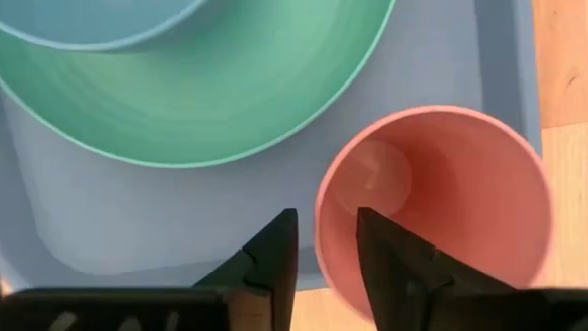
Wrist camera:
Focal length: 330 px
I'd like the distance from the camera to the pink cup located at (443,208). 153 mm
Check whether the distance from the camera to the surface at (394,37) is below 300 mm. yes
How much is the distance from the surface at (460,169) to the surface at (387,80)? 89 mm
What's the camera depth reading for the surface at (387,80)? 204 mm
Of the surface at (366,22) and the surface at (181,231), which lies nearer to the camera? the surface at (366,22)
How far is the surface at (504,76) from me, looking through this camera? 190 mm
In this picture, how far from the camera is the surface at (460,169)? 135 mm
How far off is the surface at (60,285) from whoever took this picture? 218 mm
